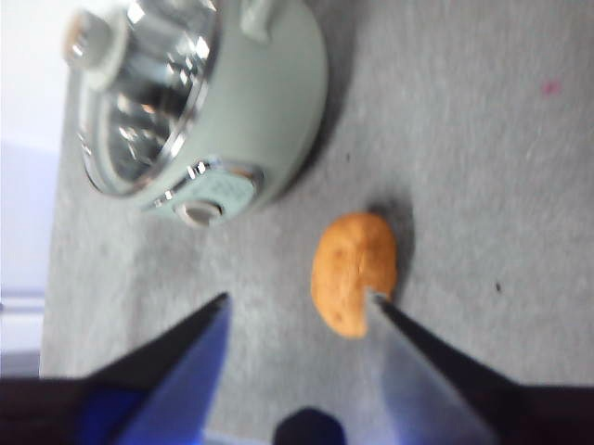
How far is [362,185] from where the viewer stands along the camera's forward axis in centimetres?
36.2

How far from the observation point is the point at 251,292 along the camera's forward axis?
1.445ft

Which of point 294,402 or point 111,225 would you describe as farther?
point 111,225

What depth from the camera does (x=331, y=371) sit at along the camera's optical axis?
0.358m

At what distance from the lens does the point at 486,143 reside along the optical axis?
0.294 m

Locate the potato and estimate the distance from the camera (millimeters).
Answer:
(353, 271), 296 millimeters

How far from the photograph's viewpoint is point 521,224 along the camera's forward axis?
0.271 meters

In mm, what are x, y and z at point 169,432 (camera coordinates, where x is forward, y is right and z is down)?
(84, -27, 42)

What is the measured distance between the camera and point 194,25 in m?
0.413

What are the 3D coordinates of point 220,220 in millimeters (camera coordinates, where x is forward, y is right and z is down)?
(387, -78, -1)

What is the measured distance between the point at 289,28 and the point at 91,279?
0.588 meters

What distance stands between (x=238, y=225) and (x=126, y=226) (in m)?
0.283

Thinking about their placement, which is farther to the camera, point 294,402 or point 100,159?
point 100,159

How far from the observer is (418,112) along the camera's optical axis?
334 millimetres

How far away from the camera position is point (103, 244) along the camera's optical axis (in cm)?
71.5

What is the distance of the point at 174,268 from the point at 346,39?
13.74 inches

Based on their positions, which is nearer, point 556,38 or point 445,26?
point 556,38

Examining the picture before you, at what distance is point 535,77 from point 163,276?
0.477 m
